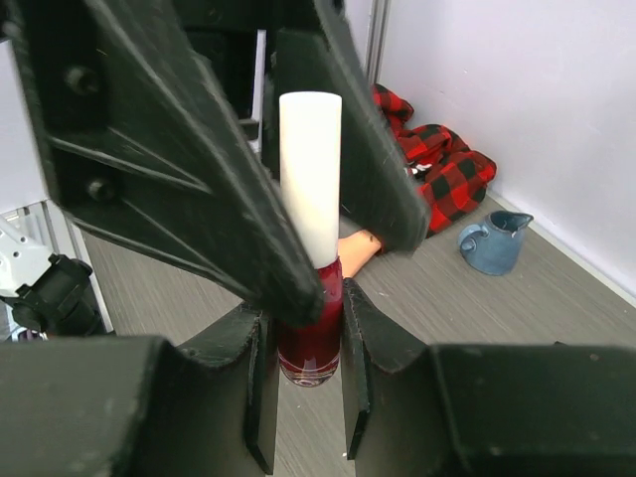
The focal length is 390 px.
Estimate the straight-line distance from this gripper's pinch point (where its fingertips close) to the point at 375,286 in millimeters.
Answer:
488

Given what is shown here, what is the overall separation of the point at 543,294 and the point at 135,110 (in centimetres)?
67.6

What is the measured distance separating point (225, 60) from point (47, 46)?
0.188 feet

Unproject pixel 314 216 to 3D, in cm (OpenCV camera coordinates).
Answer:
(-0.1, -0.6, 9.8)

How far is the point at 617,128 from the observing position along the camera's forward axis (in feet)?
1.858

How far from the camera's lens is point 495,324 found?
1.920 ft

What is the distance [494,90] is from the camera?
0.709 metres

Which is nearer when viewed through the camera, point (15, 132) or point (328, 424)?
point (328, 424)

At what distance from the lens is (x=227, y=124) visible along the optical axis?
0.088m

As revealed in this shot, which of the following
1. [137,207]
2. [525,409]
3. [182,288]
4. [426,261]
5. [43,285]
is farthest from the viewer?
[426,261]

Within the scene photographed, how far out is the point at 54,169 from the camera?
102 millimetres

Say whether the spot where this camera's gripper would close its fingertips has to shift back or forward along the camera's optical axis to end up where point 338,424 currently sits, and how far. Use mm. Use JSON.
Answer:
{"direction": "forward", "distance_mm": 340}

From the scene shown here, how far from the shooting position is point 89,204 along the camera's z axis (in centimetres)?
11.0

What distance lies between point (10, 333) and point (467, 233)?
2.301 ft

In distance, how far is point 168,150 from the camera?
0.095 meters

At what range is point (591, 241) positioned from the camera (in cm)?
66.8

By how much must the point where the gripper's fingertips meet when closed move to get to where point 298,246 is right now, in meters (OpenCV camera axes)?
(-0.002, -0.016, -0.058)

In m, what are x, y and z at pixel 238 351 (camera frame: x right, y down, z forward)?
(-0.015, 0.022, 0.074)

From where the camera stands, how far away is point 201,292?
2.002ft

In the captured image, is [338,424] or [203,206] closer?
[203,206]

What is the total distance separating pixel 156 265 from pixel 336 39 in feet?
1.982

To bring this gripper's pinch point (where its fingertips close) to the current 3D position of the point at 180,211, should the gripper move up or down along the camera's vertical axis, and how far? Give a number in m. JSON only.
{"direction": "up", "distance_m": 0.025}

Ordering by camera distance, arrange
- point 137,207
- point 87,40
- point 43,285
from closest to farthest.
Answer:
point 87,40, point 137,207, point 43,285

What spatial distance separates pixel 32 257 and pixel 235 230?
18.20 inches

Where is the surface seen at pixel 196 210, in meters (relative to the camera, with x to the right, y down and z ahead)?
(-0.031, -0.007, 0.099)

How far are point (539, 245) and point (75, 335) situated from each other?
75.6 cm

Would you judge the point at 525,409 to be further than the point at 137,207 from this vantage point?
No
